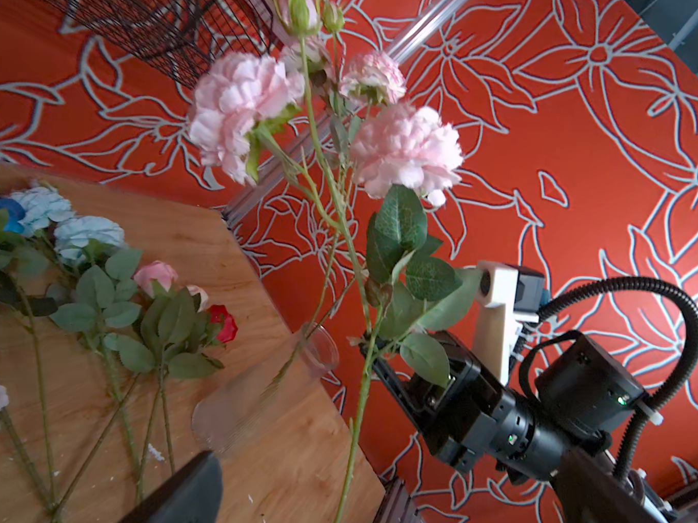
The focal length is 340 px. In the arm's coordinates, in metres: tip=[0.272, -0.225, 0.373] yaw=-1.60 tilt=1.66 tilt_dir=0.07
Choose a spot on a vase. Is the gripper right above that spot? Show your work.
Vase: at (254, 399)
Spot straight below the gripper: below the image
Error right in the image ≈ 0.053 m
Error up in the image ≈ 0.297 m
Image right, in the arm's axes = (cos(yaw), sin(yaw)) = (cos(-1.60), sin(-1.60)) = (-0.029, -1.000)
Image up, in the arm's axes = (-sin(yaw), cos(yaw)) = (1.000, -0.029)
Move = error right * image right + error up * image up = 0.053 * (-0.029, -1.000) + 0.297 * (1.000, -0.029) = (0.295, -0.062) m
Target = tip + move = (0.272, -0.225) + (0.295, -0.062) = (0.567, -0.287) m
Distance to move = sqrt(0.295^2 + (-0.062)^2) = 0.301 m
Lined up (within 0.02 m)? 0.301 >= 0.02, so no
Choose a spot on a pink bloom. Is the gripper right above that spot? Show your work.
Pink bloom: at (404, 149)
Spot straight below the gripper: below the image
Error right in the image ≈ -0.048 m
Error up in the image ≈ 0.155 m
Image right, in the arm's axes = (cos(yaw), sin(yaw)) = (cos(-1.60), sin(-1.60)) = (-0.029, -1.000)
Image up, in the arm's axes = (-sin(yaw), cos(yaw)) = (1.000, -0.029)
Move = error right * image right + error up * image up = -0.048 * (-0.029, -1.000) + 0.155 * (1.000, -0.029) = (0.156, 0.044) m
Target = tip + move = (0.272, -0.225) + (0.156, 0.044) = (0.428, -0.181) m
Distance to move = sqrt(0.156^2 + 0.044^2) = 0.162 m
Lined up (within 0.02 m)? 0.162 >= 0.02, so no
